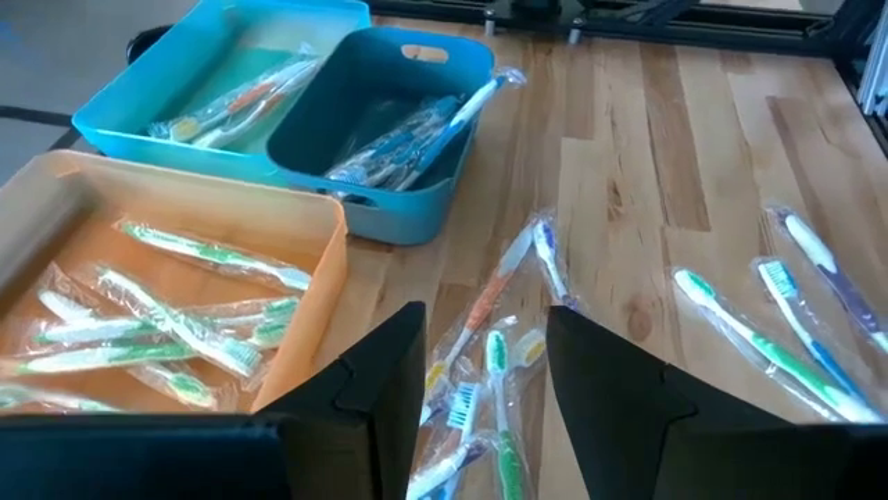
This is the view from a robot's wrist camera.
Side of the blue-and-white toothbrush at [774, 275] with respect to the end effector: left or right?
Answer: With the gripper as reference, the blue-and-white toothbrush at [774, 275] sits to the right.
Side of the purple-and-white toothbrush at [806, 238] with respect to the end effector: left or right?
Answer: With the gripper as reference, the purple-and-white toothbrush at [806, 238] sits to the right.
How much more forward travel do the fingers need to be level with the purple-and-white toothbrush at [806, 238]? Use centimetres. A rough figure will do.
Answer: Along the gripper's pointing direction, the purple-and-white toothbrush at [806, 238] lies ahead of the fingertips by 26 centimeters.
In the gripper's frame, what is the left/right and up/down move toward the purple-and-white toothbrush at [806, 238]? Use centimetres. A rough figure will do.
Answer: The sideways and vertical offset from the gripper's axis to the purple-and-white toothbrush at [806, 238] is 29 centimeters to the right and 6 centimeters down.
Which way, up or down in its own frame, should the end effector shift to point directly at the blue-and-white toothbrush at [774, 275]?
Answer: For pointing at the blue-and-white toothbrush at [774, 275], the required vertical shift in the end effector's frame is down.
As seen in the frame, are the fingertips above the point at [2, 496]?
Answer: Yes.
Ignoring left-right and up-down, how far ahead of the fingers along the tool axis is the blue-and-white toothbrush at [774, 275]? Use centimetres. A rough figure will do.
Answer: Only counting the approach direction, the blue-and-white toothbrush at [774, 275] is forward of the fingertip plane by 22 centimeters.
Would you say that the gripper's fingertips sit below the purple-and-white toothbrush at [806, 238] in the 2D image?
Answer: Yes.
